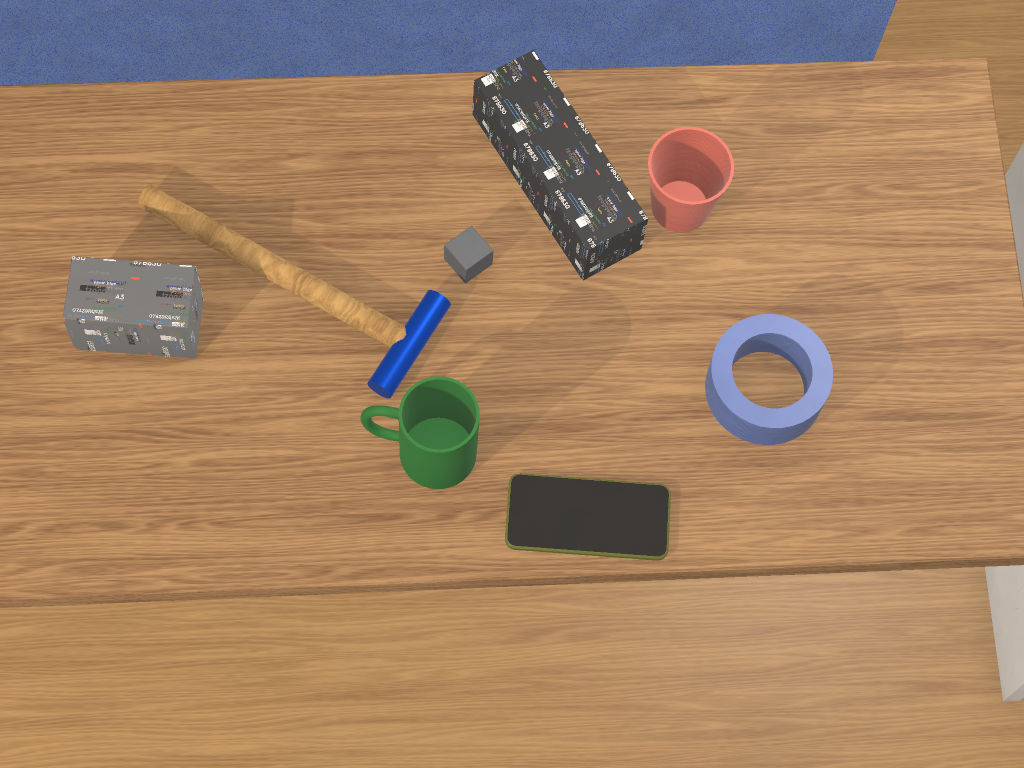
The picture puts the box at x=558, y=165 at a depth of 206 centimeters.
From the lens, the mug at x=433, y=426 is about 204 centimeters away.
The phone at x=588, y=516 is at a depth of 201 centimeters.
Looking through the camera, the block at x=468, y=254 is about 207 centimeters away.
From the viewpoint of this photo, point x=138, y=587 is 197 centimeters away.
